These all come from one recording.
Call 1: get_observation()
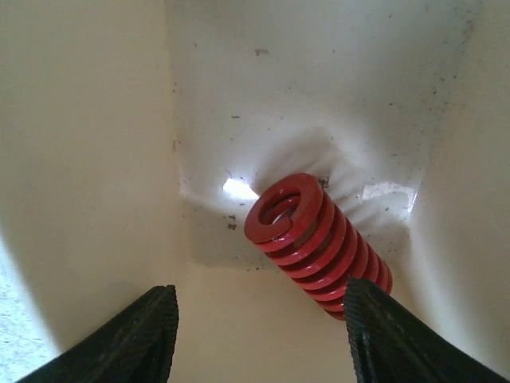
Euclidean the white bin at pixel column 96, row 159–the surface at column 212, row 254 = 3 inches
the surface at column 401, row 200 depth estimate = 5 inches
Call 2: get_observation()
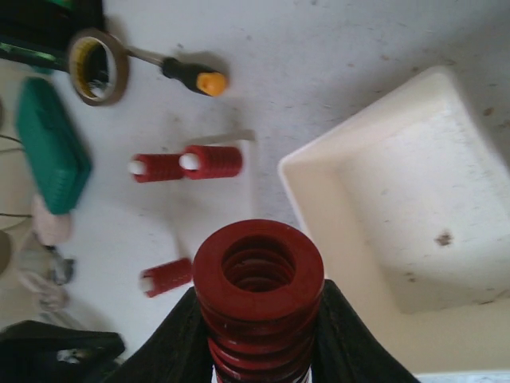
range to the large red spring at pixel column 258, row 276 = 4 inches
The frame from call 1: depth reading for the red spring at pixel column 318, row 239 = 4 inches
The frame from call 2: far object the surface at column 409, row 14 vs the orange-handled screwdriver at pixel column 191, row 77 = the orange-handled screwdriver at pixel column 191, row 77
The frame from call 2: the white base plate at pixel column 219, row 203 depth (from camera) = 13 inches
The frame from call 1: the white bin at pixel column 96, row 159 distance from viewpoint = 3 inches
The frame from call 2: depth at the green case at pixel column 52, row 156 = 19 inches
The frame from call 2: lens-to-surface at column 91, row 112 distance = 19 inches
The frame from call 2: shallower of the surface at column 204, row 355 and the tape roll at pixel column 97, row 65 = the surface at column 204, row 355
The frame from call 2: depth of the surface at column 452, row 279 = 8 inches
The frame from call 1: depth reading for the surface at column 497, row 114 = 3 inches
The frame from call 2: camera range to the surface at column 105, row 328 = 20 inches
